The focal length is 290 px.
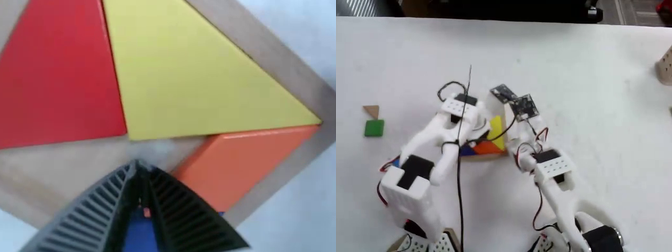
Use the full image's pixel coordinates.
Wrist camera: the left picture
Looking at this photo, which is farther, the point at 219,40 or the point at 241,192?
the point at 241,192

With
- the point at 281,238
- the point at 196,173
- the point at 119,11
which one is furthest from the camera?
the point at 281,238

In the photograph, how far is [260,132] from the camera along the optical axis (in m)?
0.11

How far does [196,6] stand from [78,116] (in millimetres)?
57

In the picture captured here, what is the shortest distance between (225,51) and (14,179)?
0.10 meters

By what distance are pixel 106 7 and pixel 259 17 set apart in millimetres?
52

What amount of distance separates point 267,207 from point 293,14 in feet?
0.27

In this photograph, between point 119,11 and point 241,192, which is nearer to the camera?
point 119,11

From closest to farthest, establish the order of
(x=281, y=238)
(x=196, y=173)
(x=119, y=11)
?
(x=119, y=11) → (x=196, y=173) → (x=281, y=238)

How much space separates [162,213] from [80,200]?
0.092 ft

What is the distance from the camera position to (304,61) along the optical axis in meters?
0.11

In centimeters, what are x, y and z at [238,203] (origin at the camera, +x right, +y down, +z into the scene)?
(3.0, 3.3, 12.8)

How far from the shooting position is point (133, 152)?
0.12 metres

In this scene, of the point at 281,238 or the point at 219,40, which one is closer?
the point at 219,40

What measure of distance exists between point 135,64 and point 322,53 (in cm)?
6.7

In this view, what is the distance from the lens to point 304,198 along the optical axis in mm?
132

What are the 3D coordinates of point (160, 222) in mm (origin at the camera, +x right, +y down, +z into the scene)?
(-2, 31, 93)

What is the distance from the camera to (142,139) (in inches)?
4.40

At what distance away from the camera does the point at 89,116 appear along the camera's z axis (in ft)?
0.35

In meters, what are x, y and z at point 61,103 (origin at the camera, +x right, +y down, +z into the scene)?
(-0.040, -0.008, 0.106)

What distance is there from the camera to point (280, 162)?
0.390 feet

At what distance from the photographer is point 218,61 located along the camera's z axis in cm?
10.1

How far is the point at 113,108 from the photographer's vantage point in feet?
0.35
